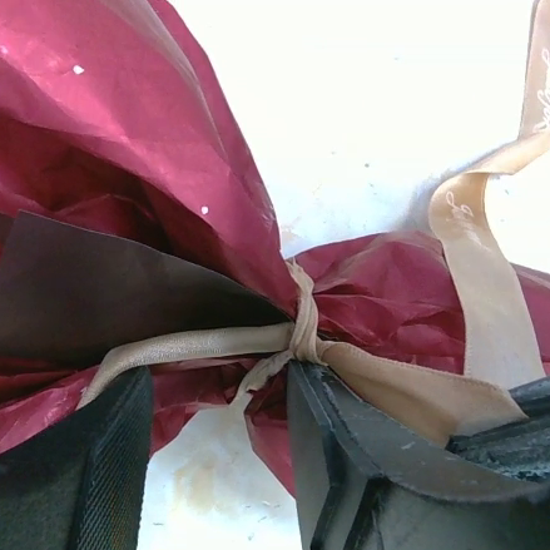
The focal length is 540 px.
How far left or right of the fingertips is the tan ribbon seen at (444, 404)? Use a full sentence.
To line the gripper up with the tan ribbon seen at (444, 404), it needs to move 4.3 cm right.
